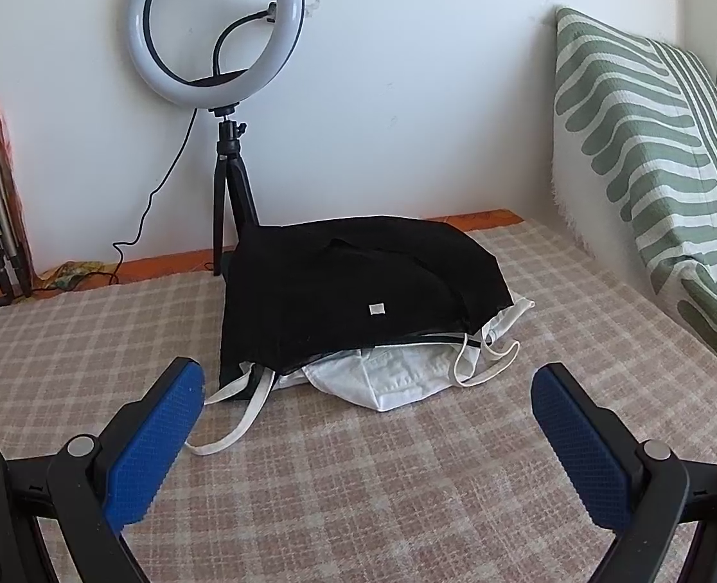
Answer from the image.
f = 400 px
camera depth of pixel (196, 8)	40.2 centimetres.
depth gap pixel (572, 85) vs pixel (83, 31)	17.7 centimetres.
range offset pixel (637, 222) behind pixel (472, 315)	15.3 centimetres.
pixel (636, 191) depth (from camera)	48.7 centimetres.
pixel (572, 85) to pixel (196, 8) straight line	60.9 centimetres.
